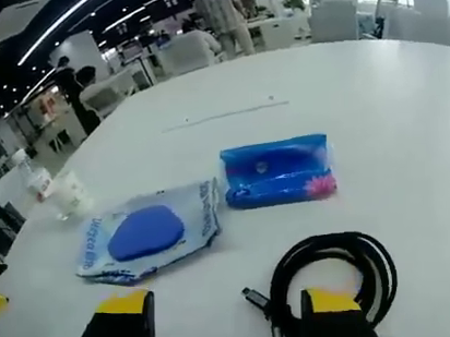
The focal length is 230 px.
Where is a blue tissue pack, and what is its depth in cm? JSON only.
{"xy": [280, 169], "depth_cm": 25.9}
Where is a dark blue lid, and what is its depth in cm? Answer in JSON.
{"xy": [145, 238], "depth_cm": 26.7}
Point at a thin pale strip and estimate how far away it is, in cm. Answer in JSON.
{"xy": [224, 115], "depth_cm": 46.9}
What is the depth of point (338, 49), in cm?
65.5
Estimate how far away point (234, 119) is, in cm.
44.1
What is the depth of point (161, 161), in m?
0.412
